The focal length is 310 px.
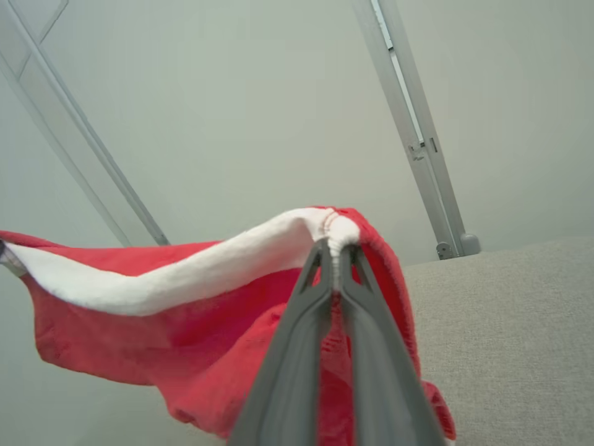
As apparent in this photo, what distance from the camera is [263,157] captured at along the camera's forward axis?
2.654ft

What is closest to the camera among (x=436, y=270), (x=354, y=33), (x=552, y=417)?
(x=552, y=417)

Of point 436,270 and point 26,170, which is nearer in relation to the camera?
point 436,270

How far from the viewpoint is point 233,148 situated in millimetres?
832

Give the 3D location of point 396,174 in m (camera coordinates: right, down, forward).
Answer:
(0.230, -0.111, 0.688)

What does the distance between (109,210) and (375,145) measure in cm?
91.1

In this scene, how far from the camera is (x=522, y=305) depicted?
1.035 feet

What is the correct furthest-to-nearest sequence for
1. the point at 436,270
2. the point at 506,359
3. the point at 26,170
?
1. the point at 26,170
2. the point at 436,270
3. the point at 506,359

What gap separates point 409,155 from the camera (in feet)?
2.126

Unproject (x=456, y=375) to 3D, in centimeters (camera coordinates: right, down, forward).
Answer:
(15.6, 14.9, 28.2)

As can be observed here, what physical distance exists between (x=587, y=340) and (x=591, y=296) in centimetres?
6.1

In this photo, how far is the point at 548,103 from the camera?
19.13 inches

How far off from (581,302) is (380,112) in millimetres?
492

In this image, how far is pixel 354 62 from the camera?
61.0cm

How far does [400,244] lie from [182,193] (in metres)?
0.681

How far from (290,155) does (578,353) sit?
0.660m

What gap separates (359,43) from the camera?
59.1 cm

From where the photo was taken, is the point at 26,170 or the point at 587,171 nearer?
the point at 587,171

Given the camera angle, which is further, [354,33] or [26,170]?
[26,170]

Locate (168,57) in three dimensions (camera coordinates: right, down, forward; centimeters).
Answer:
(-31.5, -40.5, 76.2)

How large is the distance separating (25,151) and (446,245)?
1.159 metres

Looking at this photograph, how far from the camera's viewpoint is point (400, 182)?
692 mm

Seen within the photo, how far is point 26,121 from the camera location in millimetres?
904
